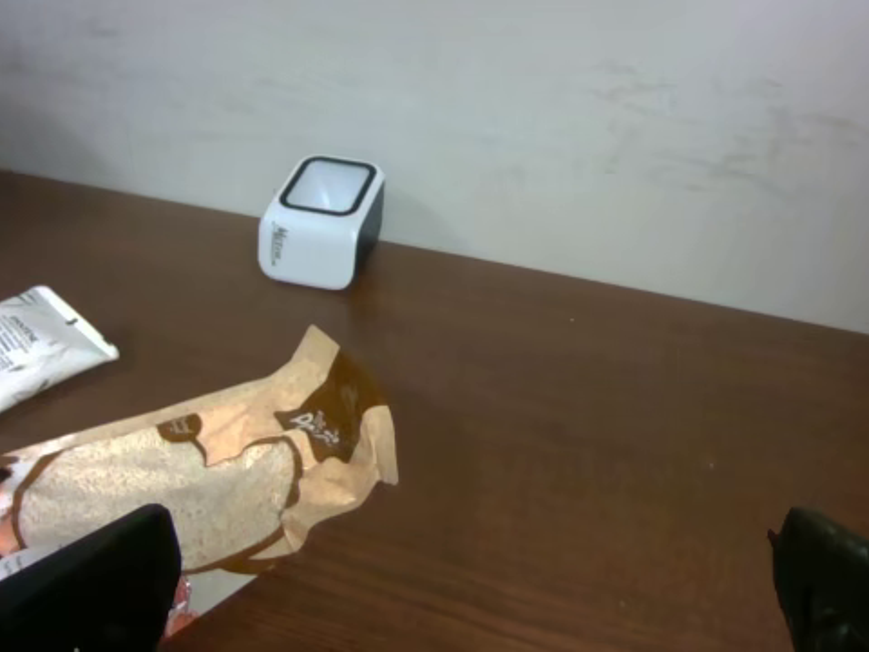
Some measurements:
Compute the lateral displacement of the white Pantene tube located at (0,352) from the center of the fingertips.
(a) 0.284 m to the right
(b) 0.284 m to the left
(b) 0.284 m to the left
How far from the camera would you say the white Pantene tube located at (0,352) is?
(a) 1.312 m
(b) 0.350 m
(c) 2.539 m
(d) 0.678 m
(b) 0.350 m
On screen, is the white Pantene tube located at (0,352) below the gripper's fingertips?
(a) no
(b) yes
(a) no
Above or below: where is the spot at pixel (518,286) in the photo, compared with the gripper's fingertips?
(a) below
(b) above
(b) above
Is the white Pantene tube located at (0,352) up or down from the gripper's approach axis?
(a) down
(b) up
(a) down
